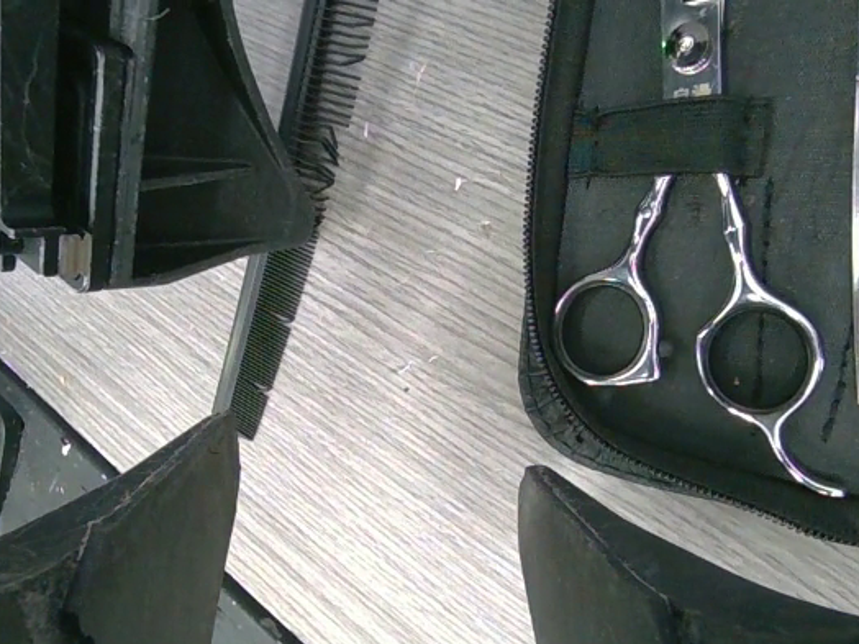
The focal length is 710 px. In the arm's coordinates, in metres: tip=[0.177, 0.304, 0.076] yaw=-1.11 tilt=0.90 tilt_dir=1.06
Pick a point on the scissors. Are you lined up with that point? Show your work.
Scissors: at (681, 66)
Where the gripper would land if lowered straight down: (502, 423)
Gap right in the picture ≈ 0.046 m
Gap up in the picture ≈ 0.086 m
Picture right, in the arm's axes = (cos(yaw), sin(yaw)) = (cos(-1.11), sin(-1.11)) = (0.445, -0.896)
Picture up, in the arm's axes = (-sin(yaw), cos(yaw)) = (0.896, 0.445)
Move = gap right * picture right + gap up * picture up = 0.046 * (0.445, -0.896) + 0.086 * (0.896, 0.445) = (0.098, -0.003) m
New position = tip + move = (0.177, 0.304) + (0.098, -0.003) = (0.275, 0.301) m
Distance to move = sqrt(0.098^2 + (-0.003)^2) = 0.098 m
Lined up (within 0.02 m)? 0.098 >= 0.02, so no
